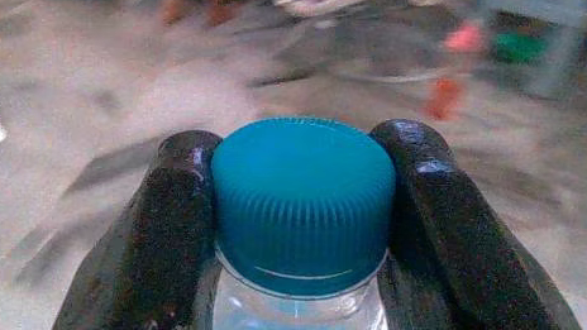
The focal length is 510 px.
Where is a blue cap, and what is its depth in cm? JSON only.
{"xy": [302, 185], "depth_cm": 7.3}
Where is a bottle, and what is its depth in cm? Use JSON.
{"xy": [320, 285], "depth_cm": 7.6}
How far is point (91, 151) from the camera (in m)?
1.15
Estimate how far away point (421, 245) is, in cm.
6.7
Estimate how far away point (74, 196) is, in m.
1.04
